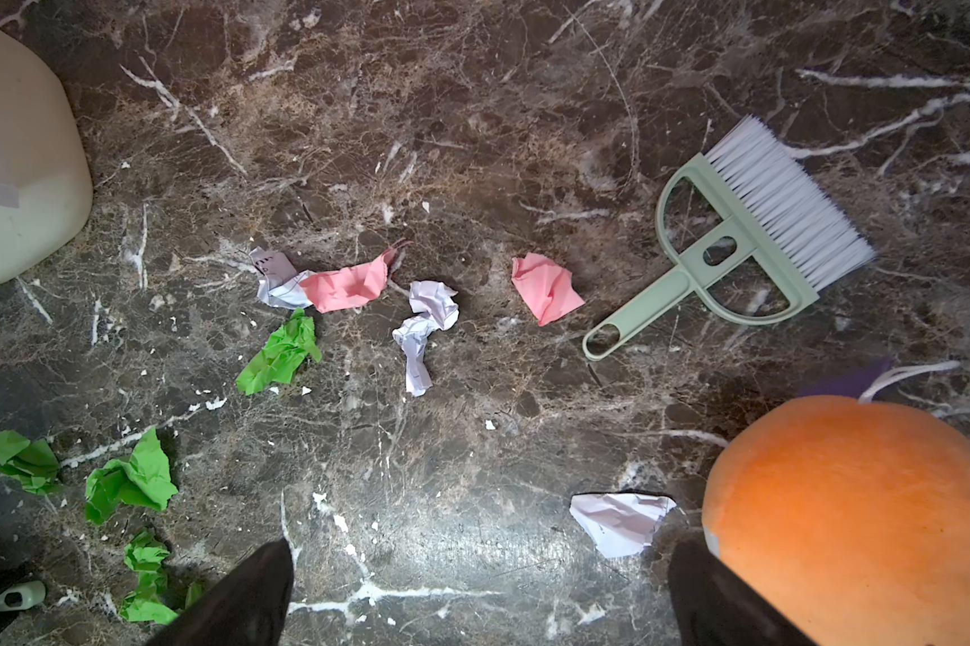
Q1. Suppose another picture is butted against this photo's right edge. Is the looped mint handle nearer that shared border than the opposite edge?
A1. yes

Q2. The looped mint handle never gets reached by a sideways scan starting at the image centre if the scan goes which way, right or left?
A2. left

